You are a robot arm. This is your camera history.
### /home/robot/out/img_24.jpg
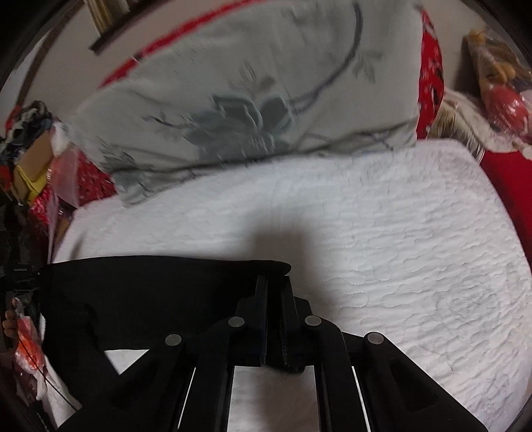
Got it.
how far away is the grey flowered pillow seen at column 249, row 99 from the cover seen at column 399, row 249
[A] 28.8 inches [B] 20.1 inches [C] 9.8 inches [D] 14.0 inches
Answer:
C
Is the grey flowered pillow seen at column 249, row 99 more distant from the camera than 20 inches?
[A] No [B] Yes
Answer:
A
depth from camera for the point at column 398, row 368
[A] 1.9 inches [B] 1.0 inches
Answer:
A
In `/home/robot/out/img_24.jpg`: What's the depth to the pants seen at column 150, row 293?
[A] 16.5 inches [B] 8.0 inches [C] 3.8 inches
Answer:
B
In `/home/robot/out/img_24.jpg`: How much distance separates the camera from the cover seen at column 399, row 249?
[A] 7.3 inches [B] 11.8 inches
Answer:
A
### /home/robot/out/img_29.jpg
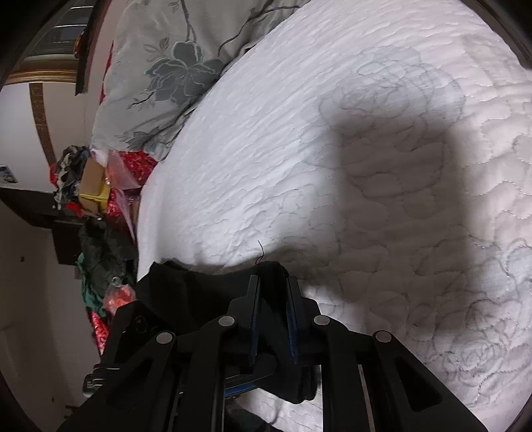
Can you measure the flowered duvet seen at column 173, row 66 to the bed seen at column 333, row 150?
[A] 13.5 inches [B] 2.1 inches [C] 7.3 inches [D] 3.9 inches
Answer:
A
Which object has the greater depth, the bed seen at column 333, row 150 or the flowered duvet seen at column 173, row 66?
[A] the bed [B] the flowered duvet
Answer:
B
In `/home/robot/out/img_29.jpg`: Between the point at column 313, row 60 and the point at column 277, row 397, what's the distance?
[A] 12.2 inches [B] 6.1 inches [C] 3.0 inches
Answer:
A
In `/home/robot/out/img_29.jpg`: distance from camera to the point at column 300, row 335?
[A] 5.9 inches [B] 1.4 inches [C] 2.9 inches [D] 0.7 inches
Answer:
C
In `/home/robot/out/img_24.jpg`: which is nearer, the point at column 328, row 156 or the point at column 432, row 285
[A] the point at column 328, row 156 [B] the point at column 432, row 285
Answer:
B
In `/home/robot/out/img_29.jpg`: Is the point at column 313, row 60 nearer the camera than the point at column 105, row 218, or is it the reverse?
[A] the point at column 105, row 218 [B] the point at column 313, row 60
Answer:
B
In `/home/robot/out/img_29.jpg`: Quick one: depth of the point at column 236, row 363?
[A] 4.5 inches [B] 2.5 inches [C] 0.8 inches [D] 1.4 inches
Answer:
B
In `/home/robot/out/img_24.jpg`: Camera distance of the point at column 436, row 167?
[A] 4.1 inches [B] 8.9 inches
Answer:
B
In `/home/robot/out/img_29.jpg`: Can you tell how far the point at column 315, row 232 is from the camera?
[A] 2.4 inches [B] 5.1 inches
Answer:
B
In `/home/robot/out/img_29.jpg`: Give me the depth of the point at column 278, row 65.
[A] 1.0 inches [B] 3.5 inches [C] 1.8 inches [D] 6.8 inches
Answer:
D
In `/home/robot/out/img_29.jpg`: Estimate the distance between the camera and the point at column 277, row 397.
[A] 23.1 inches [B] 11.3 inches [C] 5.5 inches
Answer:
C
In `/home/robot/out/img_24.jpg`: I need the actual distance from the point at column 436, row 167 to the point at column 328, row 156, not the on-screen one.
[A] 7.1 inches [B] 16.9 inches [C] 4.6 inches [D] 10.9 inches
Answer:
A
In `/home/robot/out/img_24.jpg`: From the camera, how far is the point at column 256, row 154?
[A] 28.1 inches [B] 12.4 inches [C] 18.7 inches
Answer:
B
